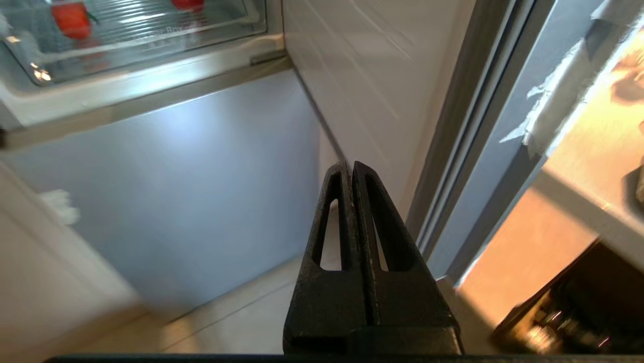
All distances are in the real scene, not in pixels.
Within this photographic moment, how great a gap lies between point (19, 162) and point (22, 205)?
7.86 inches

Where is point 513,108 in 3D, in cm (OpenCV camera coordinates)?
(11.1, -4.2, 18.7)

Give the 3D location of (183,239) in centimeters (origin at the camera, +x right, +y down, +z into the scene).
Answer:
(-37.6, 15.9, 88.6)

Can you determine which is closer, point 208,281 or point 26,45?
point 26,45

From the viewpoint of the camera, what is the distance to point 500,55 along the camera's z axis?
16.9 centimetres

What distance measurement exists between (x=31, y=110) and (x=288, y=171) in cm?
56.1

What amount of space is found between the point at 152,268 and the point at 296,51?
0.694 meters

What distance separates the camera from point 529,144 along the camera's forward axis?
215 mm

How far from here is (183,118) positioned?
66.4 cm

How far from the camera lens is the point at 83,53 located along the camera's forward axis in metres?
0.607

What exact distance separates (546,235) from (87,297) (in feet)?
5.520

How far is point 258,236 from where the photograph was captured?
3.478 ft

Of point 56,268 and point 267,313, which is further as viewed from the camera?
point 267,313

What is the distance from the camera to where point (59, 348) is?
3.306ft

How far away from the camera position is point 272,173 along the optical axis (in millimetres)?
906

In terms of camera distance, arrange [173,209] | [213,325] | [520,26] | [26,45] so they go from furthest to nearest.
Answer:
[213,325] > [173,209] > [26,45] > [520,26]

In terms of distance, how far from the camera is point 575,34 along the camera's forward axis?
16.0 centimetres

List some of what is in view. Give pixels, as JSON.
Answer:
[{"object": "open door", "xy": [363, 76]}]
